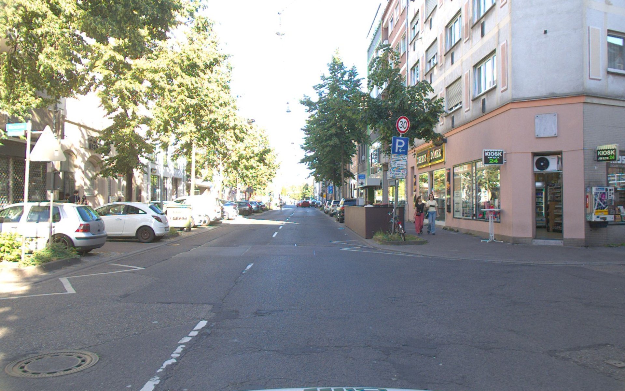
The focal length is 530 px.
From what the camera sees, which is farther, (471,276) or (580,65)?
(580,65)

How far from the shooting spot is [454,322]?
6865 mm

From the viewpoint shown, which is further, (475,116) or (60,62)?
(475,116)

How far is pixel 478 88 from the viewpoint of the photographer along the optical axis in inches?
849

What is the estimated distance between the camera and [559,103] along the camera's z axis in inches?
660

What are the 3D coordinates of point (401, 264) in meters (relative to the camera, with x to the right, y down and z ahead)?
(2.16, 1.75, 13.50)

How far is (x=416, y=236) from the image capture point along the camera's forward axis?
22.6 metres

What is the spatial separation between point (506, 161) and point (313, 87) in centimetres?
3028

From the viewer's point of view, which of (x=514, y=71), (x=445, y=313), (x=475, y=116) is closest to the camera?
(x=445, y=313)

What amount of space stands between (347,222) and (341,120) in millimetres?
17664

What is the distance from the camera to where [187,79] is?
70.0ft

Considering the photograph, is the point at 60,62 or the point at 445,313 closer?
the point at 445,313

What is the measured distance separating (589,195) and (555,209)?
5.04 metres

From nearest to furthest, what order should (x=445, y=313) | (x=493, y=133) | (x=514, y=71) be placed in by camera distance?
(x=445, y=313) → (x=514, y=71) → (x=493, y=133)

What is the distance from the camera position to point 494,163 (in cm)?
1797

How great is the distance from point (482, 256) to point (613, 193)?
22.5 feet

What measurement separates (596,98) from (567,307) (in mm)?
11071

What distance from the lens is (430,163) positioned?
28.4 meters

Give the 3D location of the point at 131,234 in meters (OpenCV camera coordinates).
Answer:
(-6.86, 1.49, 19.42)

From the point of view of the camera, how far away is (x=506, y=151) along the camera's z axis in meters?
18.1

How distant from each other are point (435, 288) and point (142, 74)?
15.4 m

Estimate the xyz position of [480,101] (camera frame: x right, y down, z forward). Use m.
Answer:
(6.43, -3.43, 20.79)

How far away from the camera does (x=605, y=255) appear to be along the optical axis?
14.9 metres
